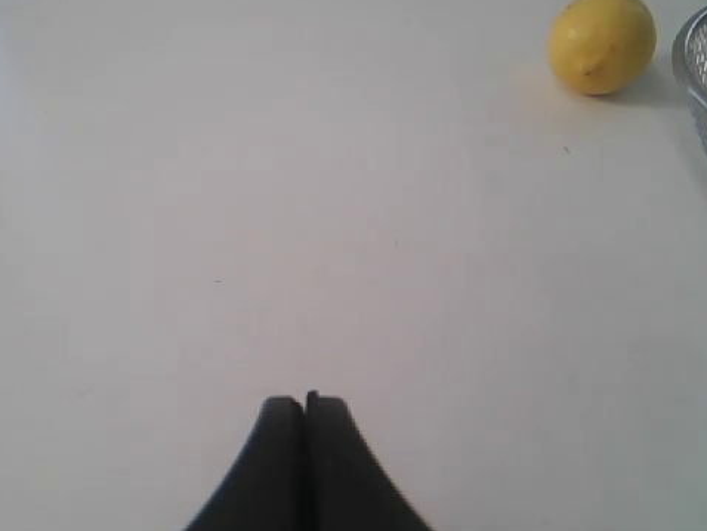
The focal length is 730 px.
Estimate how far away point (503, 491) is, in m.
0.237
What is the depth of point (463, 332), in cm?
28.9
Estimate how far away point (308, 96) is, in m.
0.433
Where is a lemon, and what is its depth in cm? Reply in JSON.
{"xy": [602, 37], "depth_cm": 37.2}
